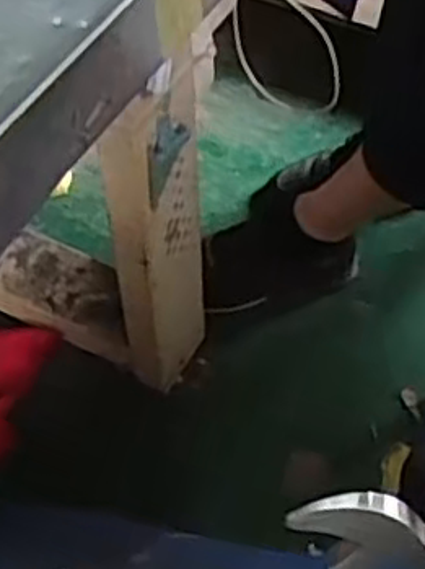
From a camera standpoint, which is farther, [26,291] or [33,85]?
[26,291]

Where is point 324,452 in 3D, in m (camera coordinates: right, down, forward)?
(0.130, 0.194, 1.110)

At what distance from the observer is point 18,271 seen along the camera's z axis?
1.17 metres

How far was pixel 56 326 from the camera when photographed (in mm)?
1138

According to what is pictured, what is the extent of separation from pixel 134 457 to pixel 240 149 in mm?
613

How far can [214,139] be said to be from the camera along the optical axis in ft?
4.69

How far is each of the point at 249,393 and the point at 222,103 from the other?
512 millimetres

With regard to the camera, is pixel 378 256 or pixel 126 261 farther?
pixel 378 256

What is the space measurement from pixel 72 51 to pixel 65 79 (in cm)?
1.3

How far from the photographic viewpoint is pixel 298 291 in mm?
1238

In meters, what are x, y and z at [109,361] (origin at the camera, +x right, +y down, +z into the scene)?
(-0.122, 0.091, 1.135)

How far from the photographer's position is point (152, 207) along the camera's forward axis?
0.89 m

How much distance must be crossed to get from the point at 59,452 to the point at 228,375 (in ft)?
0.86

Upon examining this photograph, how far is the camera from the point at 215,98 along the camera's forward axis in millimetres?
1466

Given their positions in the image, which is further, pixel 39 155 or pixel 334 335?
pixel 334 335

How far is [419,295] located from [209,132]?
0.40 metres

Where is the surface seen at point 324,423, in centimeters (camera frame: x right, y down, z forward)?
(13.2, 16.4, 113.3)

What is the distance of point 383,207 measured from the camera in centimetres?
111.1

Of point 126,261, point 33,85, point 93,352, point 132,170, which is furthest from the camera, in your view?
point 93,352

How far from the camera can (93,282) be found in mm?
1158

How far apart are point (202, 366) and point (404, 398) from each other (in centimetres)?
24.2

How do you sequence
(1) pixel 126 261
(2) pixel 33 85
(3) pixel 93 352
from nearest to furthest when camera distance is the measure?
(2) pixel 33 85
(1) pixel 126 261
(3) pixel 93 352

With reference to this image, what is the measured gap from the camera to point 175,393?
1.12 m
